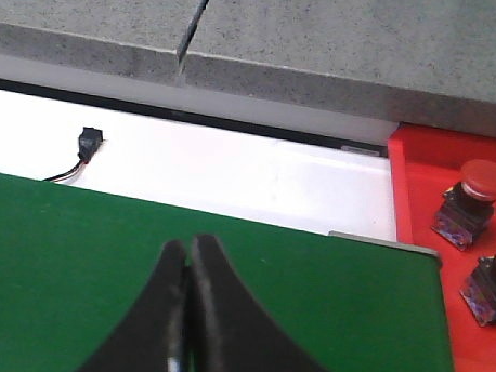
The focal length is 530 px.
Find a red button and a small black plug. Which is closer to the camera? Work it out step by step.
Red button: at (485, 176), depth ≈ 42.8 cm
Small black plug: at (91, 138), depth ≈ 53.4 cm
Comparison: 42.8 < 53.4
Answer: red button
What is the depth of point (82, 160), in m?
0.524
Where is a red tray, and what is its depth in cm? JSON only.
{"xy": [428, 157], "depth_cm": 53.3}
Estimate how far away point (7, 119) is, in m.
0.571
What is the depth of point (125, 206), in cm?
39.5
